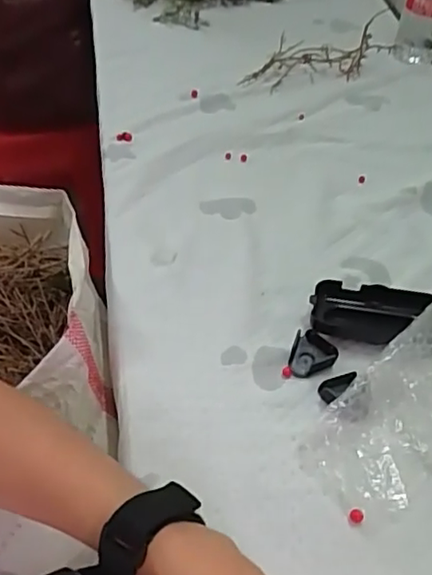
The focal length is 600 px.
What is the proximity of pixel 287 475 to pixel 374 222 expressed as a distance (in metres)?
0.31

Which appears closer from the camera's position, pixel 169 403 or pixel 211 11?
pixel 169 403

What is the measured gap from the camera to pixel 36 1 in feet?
3.49

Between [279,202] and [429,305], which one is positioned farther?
[279,202]

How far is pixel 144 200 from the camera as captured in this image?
62.7cm

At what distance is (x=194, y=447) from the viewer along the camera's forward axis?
0.41 m

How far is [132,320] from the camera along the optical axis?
506mm

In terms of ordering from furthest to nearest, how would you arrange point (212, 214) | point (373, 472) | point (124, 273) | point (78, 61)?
1. point (78, 61)
2. point (212, 214)
3. point (124, 273)
4. point (373, 472)

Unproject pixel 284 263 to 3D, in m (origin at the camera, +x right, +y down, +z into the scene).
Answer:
(0.064, -0.021, 0.560)

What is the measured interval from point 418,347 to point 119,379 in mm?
228

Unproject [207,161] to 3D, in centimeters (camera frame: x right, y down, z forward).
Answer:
(-0.9, -13.7, 68.9)

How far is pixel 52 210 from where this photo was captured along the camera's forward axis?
647mm

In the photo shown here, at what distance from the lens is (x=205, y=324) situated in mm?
505

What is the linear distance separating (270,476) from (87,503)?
15.1 centimetres

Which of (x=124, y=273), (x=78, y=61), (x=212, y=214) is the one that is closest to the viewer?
(x=124, y=273)

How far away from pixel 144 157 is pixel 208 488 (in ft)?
1.34

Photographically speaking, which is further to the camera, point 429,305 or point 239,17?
point 239,17

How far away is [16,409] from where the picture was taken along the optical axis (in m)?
0.34

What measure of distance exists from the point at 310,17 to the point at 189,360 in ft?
2.34

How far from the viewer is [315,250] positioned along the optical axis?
578mm

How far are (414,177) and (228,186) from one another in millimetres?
200

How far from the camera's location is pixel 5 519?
428mm

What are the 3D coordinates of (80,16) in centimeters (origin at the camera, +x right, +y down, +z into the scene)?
(-23.7, -46.8, 112.2)
